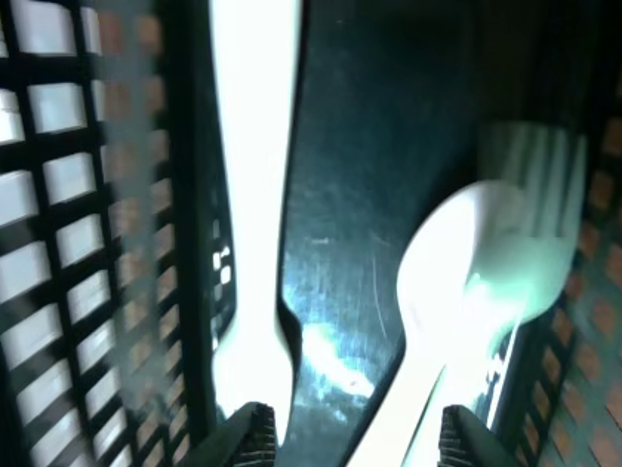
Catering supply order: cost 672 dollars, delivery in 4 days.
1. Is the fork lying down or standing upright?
Lying down
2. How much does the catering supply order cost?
The order costs 672 dollars.
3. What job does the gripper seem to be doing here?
Picking up or placing utensils
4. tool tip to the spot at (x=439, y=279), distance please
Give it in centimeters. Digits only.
5.4
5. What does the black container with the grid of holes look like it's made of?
Plastic
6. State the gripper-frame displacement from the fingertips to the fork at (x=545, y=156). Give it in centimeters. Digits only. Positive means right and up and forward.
[4.8, 4.6, 4.9]
